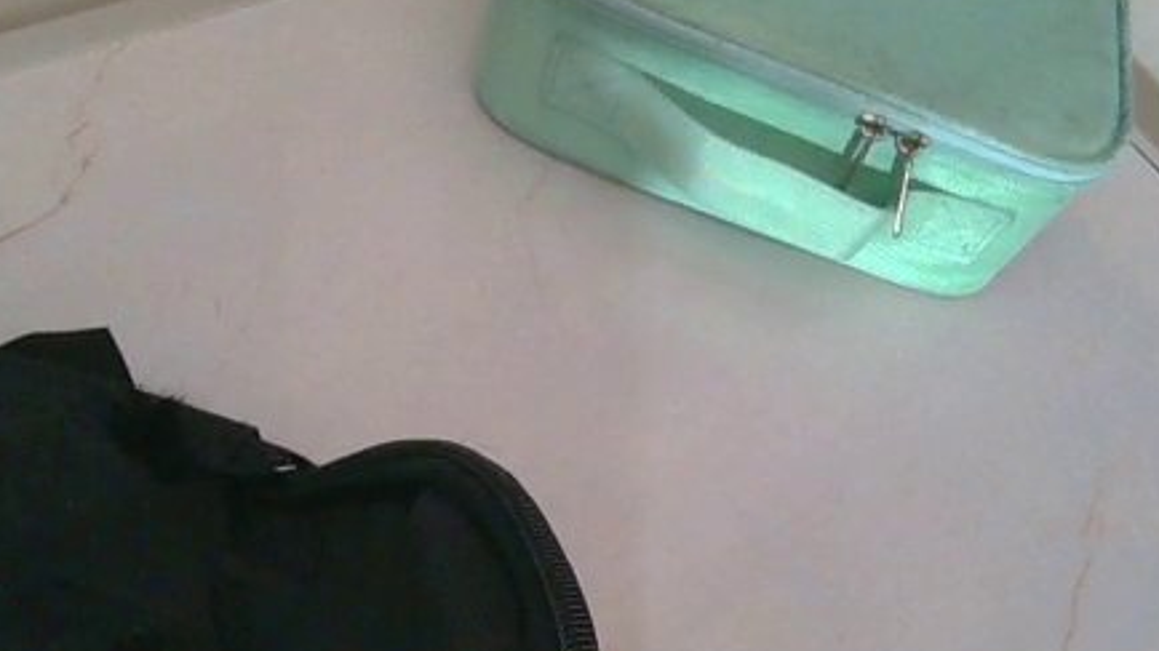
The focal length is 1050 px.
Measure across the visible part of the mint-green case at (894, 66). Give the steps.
Actual size ≈ 26.0 cm
Opposite edges: (482, 66), (1128, 66)
Size in pixels = 1128 - 482 = 646 px
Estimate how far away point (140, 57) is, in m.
0.406
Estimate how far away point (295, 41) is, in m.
0.430
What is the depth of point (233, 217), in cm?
38.7
